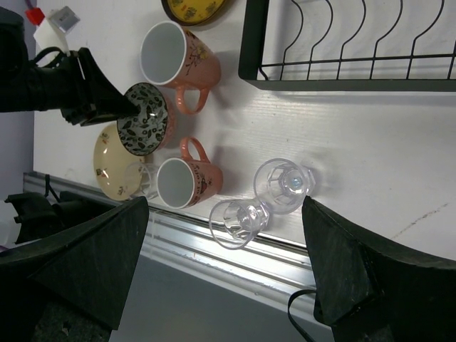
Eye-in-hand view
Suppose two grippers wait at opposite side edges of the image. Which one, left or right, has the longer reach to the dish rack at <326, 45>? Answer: left
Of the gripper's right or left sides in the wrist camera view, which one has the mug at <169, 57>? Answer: left
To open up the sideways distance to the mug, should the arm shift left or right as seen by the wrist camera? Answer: right
